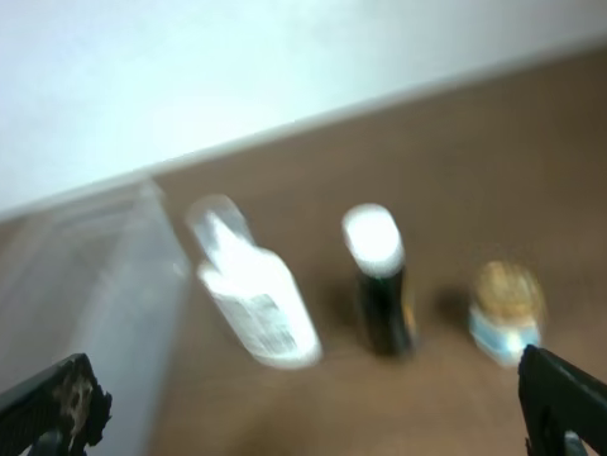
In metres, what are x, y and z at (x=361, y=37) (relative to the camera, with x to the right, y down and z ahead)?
(0.078, -0.259, 0.558)

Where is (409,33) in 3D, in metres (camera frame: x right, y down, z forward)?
(0.144, -0.265, 0.560)

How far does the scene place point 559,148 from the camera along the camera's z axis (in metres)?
0.45

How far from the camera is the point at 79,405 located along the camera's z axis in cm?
8.0

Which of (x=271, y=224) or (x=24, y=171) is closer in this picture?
(x=271, y=224)

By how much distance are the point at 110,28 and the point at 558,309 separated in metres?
0.59

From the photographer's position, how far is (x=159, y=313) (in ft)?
1.16

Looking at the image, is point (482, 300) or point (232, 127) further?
point (232, 127)

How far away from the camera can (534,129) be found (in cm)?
48.4

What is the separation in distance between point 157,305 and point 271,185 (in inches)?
9.69

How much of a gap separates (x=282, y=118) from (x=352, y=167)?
0.532 feet

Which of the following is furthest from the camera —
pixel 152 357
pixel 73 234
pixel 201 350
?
pixel 73 234

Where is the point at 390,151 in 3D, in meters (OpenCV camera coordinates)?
(0.112, -0.099, 0.533)

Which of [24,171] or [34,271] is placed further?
[24,171]

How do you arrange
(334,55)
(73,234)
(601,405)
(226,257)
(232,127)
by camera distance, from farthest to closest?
1. (232,127)
2. (334,55)
3. (73,234)
4. (226,257)
5. (601,405)

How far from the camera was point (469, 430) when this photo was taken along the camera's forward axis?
10.24 inches

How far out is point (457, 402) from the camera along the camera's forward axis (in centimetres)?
27.5

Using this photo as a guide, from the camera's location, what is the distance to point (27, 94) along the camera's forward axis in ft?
1.86

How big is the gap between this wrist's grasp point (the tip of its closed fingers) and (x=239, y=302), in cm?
18.4

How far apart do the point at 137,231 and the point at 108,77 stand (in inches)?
13.41

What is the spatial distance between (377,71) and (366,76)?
1.7 centimetres

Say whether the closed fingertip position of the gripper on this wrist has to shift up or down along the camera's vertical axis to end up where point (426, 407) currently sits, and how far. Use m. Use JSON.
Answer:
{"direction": "down", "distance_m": 0.086}

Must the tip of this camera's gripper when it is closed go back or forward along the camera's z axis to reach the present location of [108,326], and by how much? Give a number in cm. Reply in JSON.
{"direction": "forward", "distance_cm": 17.8}

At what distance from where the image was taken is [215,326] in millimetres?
384

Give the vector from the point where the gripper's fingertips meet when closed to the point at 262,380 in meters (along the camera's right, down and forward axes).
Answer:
(-0.030, 0.087, 0.232)

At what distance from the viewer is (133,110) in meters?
0.60

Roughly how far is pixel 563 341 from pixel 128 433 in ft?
1.03
